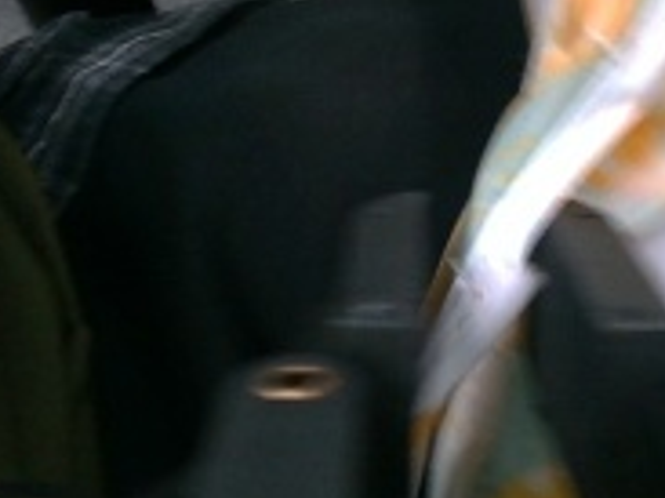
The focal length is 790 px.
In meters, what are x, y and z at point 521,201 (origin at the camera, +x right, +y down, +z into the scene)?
(0.024, -0.006, 0.097)

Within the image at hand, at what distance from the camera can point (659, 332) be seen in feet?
0.24

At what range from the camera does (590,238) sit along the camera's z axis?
0.293 ft

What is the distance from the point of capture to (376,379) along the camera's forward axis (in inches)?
2.93

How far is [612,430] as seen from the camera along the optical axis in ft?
0.25

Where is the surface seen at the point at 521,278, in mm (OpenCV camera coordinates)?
(22, 3, 92)

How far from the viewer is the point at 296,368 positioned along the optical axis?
71mm

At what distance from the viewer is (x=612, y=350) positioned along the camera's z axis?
0.239 ft

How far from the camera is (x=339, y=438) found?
0.205 ft

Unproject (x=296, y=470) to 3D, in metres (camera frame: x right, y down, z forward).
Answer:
(-0.003, 0.016, 0.059)

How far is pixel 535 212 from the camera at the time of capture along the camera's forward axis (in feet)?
0.32

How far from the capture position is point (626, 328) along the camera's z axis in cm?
7.3
